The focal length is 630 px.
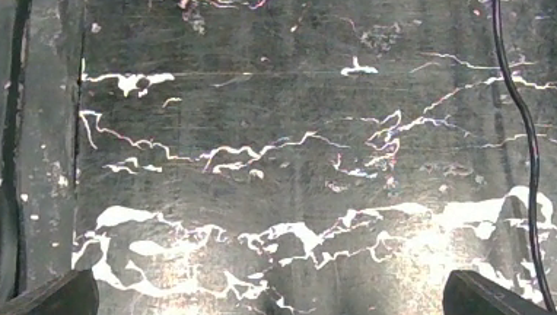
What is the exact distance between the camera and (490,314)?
0.380 ft

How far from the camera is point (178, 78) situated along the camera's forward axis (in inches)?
11.89

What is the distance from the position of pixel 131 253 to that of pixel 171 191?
0.033m

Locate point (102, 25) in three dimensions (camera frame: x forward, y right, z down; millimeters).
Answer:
(311, -85, -64)

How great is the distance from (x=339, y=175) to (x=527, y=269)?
0.091 meters

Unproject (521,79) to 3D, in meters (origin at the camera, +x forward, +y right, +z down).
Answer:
(0.289, 0.110, -0.035)

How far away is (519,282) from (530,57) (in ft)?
0.334

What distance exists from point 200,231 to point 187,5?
109mm

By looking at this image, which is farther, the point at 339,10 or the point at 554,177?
the point at 339,10

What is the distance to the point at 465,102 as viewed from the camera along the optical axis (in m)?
0.289

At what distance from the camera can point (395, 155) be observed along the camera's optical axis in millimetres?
286

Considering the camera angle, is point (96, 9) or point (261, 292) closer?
point (261, 292)

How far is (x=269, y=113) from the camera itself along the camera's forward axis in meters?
0.295

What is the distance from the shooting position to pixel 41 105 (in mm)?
310

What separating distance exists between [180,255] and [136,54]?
9.9 cm

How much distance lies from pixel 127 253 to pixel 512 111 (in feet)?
0.609

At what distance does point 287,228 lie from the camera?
0.929 ft

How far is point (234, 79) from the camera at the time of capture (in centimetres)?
30.0

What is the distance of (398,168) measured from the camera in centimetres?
28.5

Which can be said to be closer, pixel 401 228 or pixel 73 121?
pixel 401 228

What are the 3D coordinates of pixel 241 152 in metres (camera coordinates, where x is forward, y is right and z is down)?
(0.292, -0.017, -0.002)
